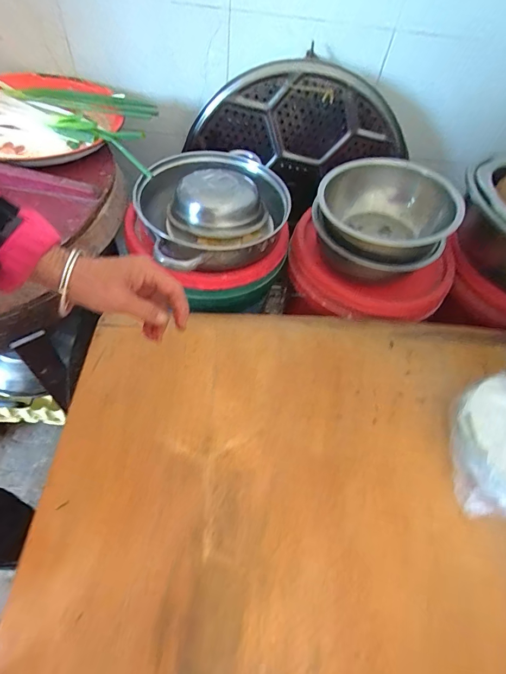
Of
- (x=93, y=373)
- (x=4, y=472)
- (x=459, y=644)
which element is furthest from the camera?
(x=4, y=472)

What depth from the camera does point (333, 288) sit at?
63.2 cm

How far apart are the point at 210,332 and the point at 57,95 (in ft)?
2.058

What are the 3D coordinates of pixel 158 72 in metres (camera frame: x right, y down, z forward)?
(-0.225, -0.630, 0.874)

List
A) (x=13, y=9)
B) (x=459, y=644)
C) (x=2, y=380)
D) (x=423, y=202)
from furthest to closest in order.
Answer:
(x=2, y=380) > (x=13, y=9) > (x=423, y=202) > (x=459, y=644)

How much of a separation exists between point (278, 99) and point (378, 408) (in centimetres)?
66.5

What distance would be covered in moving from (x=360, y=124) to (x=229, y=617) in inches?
34.79

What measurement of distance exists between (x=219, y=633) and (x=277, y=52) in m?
0.910

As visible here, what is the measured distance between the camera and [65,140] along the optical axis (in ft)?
2.260

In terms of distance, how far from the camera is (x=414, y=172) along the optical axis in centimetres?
61.6

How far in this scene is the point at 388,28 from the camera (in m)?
0.698

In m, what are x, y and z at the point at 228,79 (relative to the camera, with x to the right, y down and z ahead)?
(-0.053, -0.564, 0.803)

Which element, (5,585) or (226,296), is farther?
(5,585)

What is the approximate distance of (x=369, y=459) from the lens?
18.87 inches

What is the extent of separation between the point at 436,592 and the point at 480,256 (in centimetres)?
51.3

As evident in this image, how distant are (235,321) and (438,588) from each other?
1.417 ft

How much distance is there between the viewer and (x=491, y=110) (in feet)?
3.326

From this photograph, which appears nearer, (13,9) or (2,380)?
(13,9)

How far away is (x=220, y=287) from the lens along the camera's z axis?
0.625 metres

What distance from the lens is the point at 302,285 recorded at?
2.221 feet

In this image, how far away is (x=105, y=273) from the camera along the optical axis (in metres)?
0.375

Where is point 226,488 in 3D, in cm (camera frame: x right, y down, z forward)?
(-3.3, 18.8, 45.5)

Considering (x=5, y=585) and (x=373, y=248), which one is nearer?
(x=373, y=248)
